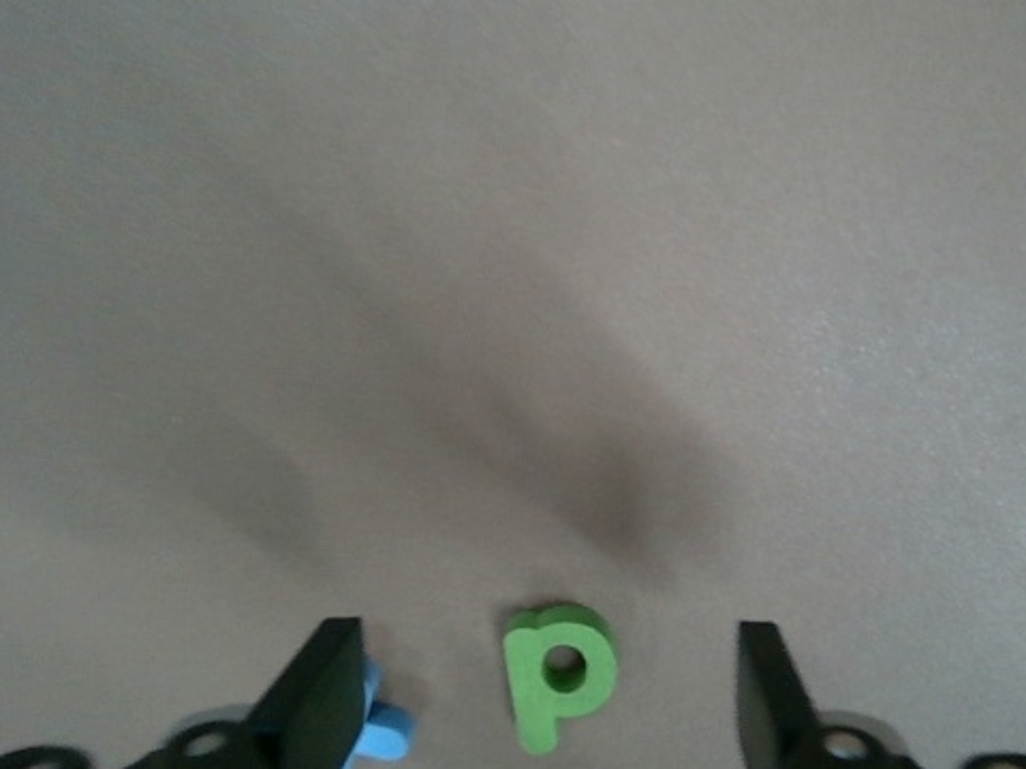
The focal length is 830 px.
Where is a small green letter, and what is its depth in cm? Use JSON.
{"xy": [548, 693], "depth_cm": 18.5}
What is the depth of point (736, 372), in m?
0.18
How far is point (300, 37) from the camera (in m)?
0.16
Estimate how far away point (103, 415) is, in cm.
17.7
